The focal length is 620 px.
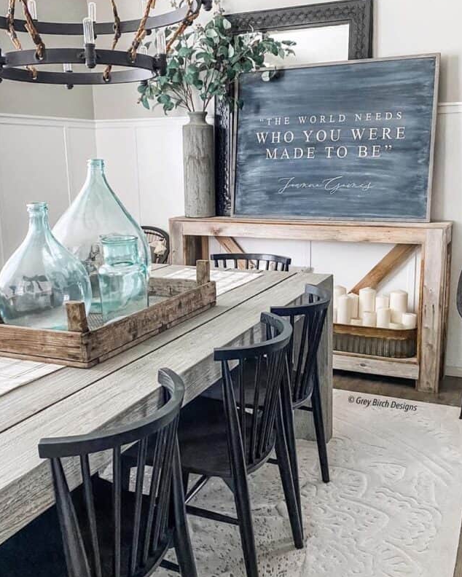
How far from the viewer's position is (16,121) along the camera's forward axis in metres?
3.68

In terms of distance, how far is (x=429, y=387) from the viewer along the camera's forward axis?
3.36 meters

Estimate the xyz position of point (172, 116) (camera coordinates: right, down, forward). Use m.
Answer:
(-0.39, -1.14, 4.13)

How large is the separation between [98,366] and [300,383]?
2.64ft

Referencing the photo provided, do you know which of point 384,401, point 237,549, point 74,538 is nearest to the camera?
point 74,538

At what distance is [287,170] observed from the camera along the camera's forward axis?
3.71 m

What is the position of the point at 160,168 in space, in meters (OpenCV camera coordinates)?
(-0.48, -0.81, 4.25)

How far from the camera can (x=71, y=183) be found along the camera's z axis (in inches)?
165

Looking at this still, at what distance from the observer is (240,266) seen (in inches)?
157

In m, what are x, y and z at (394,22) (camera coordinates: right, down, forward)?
(0.90, -1.46, 3.44)

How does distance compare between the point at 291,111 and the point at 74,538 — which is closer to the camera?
the point at 74,538

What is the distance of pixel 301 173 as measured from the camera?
3.67 meters

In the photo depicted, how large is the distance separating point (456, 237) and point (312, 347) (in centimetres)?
175

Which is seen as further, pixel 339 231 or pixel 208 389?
pixel 339 231

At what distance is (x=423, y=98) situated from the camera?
3343 mm

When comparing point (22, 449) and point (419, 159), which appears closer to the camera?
point (22, 449)

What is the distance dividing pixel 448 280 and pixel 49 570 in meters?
2.82

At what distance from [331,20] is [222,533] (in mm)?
2809

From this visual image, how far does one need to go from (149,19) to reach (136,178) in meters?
2.64

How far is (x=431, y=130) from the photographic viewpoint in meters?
3.34

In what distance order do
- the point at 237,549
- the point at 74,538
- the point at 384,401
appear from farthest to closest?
the point at 384,401 → the point at 237,549 → the point at 74,538

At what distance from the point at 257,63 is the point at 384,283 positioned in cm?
146

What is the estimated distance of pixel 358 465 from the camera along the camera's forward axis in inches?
102
